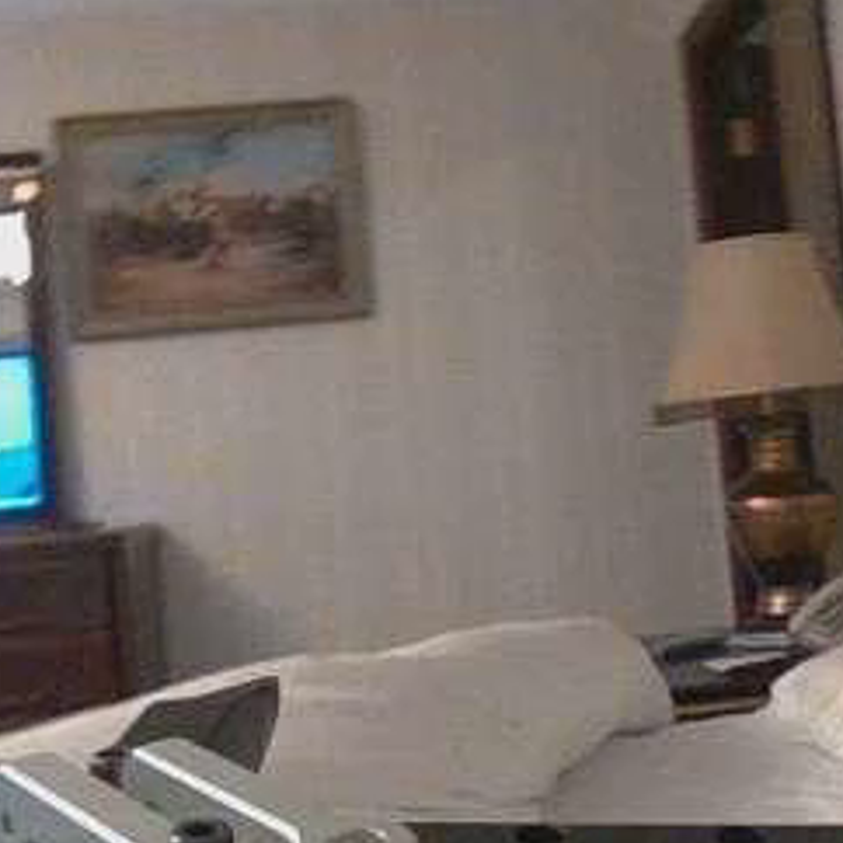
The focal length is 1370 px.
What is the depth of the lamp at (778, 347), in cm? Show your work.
Physical span ≈ 57.4 cm
Edge pixels: (735, 542), (804, 236)
Apparent span = sqrt((804 - 735)^2 + (542 - 236)^2) = 314 px
Distance from the camera = focal length * physical span / apparent span = 1370 * 57.4 / 314 = 250.4 cm
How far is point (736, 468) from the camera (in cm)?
361.6
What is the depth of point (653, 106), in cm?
383.3
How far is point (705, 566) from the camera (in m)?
3.756
